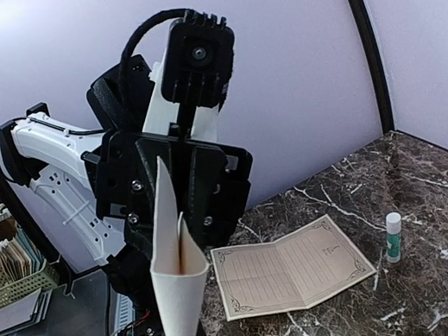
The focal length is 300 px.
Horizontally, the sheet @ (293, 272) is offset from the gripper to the right.
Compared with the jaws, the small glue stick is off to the right.
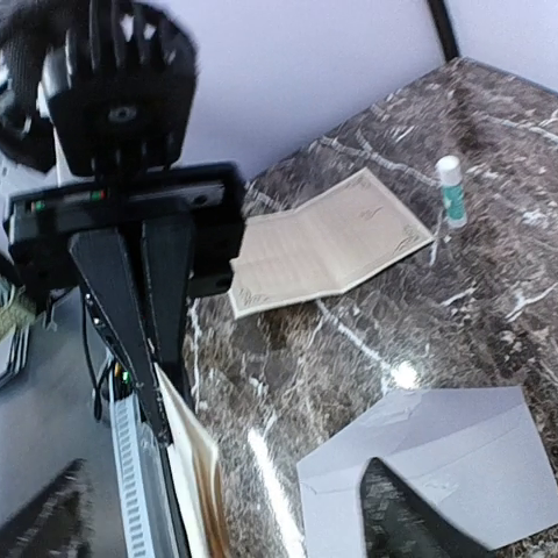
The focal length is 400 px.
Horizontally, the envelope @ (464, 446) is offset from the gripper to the right.
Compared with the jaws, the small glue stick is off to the right.
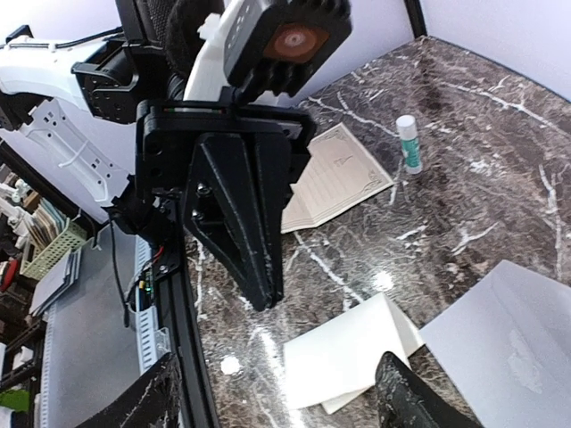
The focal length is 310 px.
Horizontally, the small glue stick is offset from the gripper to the right.
